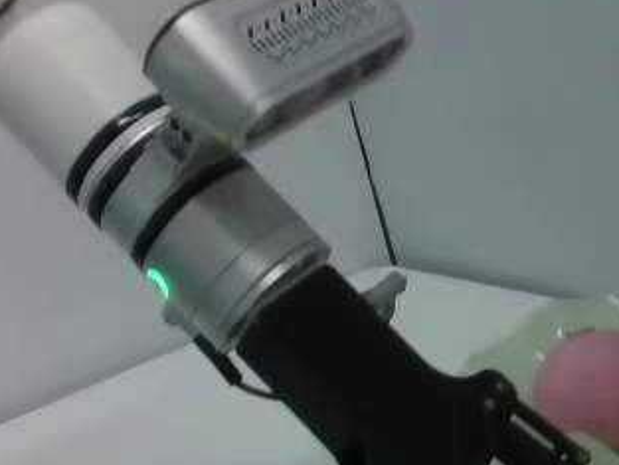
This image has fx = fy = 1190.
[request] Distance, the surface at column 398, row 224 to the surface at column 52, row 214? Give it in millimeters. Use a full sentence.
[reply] A string stretched from the surface at column 398, row 224 to the surface at column 52, row 214 would measure 289 millimeters.
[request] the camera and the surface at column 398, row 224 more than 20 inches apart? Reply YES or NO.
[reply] YES
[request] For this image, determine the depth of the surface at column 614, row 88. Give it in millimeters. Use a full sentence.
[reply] The camera sees the surface at column 614, row 88 at a depth of 713 millimeters.
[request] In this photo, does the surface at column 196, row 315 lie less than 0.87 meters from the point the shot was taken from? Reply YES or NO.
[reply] YES
